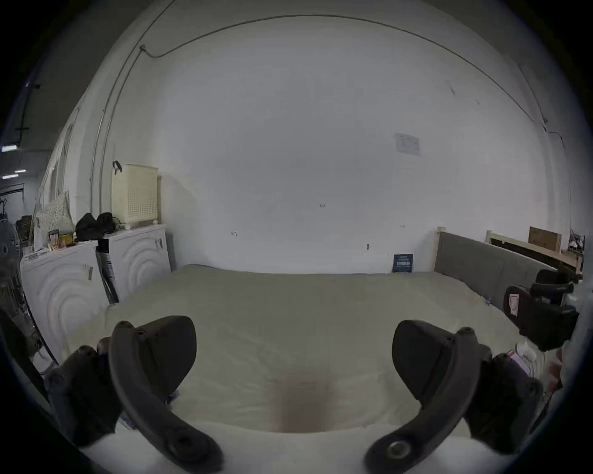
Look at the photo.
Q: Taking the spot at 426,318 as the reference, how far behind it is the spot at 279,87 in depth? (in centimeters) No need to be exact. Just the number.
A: 45
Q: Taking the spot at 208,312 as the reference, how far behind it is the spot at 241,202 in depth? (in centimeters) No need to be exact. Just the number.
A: 54
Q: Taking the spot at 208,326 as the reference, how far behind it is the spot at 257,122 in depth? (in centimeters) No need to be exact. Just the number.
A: 51
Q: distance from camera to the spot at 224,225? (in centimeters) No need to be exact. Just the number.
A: 125
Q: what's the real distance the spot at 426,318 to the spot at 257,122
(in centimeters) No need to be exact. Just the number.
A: 156
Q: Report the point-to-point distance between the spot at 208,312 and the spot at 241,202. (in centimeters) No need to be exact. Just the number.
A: 79
